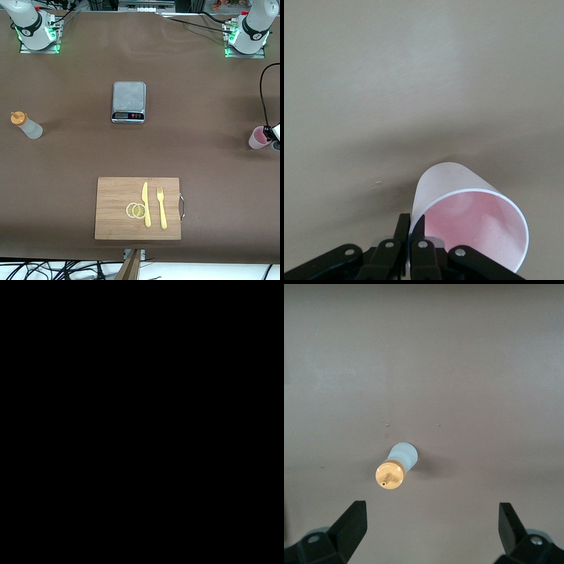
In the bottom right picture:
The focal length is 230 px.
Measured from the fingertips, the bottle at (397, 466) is 27.6 cm away.
